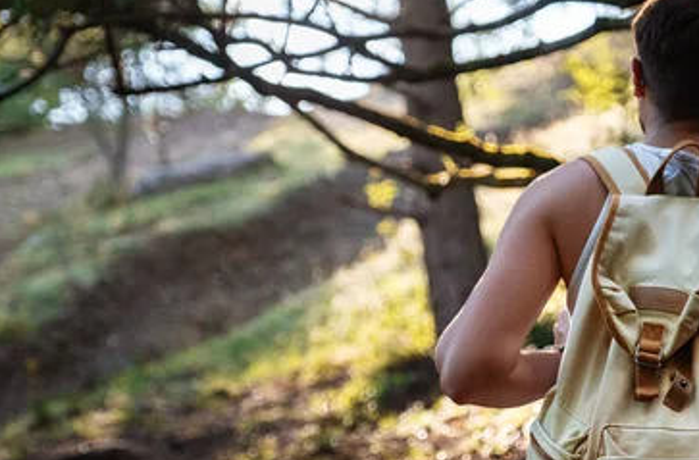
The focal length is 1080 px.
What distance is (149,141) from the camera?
2773 centimetres

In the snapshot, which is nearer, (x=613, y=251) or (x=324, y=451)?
(x=613, y=251)

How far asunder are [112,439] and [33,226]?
11772 millimetres

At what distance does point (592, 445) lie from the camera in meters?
1.59

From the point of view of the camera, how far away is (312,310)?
14.9 m

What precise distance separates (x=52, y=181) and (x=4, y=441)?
14.7m

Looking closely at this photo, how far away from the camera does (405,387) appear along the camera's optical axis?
913 cm

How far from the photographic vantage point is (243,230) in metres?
18.7

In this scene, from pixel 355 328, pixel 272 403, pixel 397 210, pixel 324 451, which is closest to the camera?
pixel 324 451

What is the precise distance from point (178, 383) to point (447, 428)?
6.89 metres

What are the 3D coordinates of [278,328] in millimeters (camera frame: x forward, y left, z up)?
(14512, 948, -1314)

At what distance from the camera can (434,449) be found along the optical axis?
18.7 ft

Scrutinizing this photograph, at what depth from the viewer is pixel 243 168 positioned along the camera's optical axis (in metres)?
22.8

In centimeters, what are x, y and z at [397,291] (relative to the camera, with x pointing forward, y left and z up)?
(1360, -61, -78)

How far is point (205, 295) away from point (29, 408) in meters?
4.66

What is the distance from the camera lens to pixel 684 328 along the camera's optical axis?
1.58 m

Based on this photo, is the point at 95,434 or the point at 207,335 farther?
the point at 207,335

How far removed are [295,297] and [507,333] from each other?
14596 mm

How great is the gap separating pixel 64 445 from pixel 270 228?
955 cm

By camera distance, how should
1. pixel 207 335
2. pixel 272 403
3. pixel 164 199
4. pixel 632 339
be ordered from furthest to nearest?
pixel 164 199 → pixel 207 335 → pixel 272 403 → pixel 632 339

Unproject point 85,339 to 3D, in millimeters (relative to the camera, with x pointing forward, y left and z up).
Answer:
(15226, 3635, -1525)

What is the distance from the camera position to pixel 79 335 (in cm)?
1525

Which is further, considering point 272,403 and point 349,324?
point 349,324
